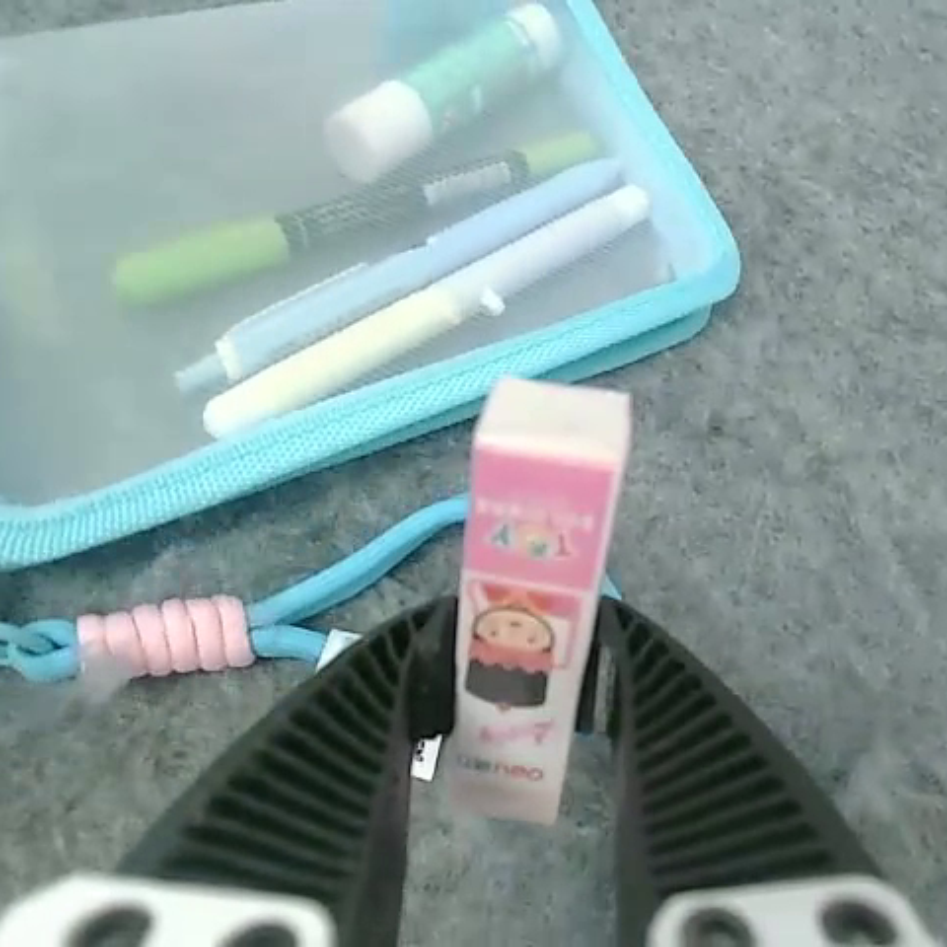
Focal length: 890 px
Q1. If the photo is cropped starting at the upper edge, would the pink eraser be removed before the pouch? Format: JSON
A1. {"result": "no"}

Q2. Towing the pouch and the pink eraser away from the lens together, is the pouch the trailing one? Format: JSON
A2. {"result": "no"}

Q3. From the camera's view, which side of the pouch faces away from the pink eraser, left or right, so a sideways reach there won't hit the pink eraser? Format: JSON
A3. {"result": "left"}

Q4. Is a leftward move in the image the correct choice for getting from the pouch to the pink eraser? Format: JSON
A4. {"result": "no"}

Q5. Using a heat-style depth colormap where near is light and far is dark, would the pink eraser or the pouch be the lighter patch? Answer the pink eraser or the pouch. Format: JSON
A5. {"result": "the pink eraser"}

